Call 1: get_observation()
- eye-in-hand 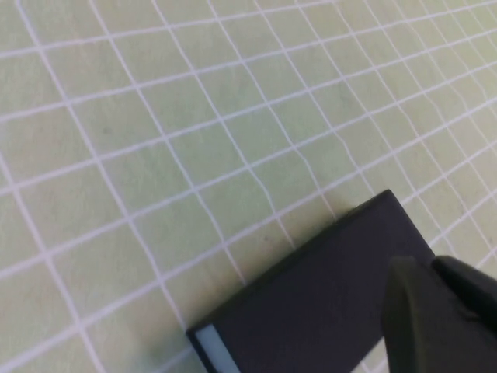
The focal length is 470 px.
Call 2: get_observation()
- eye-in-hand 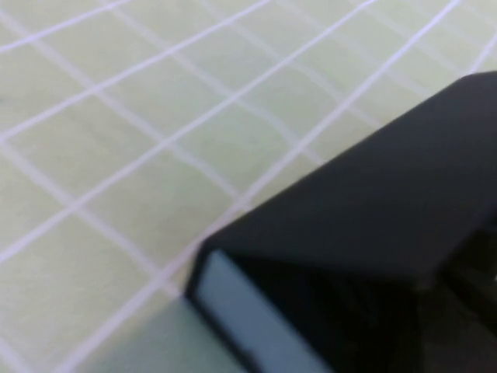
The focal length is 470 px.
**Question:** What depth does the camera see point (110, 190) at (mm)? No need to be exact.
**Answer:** 172

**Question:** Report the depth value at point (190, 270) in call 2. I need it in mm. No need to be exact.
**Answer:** 161

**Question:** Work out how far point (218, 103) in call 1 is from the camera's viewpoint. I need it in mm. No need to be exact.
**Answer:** 337

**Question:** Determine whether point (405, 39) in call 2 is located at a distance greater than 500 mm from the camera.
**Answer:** Nope

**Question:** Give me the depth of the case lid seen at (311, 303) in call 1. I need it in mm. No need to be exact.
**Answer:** 267

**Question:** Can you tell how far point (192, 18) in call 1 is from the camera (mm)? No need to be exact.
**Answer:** 360

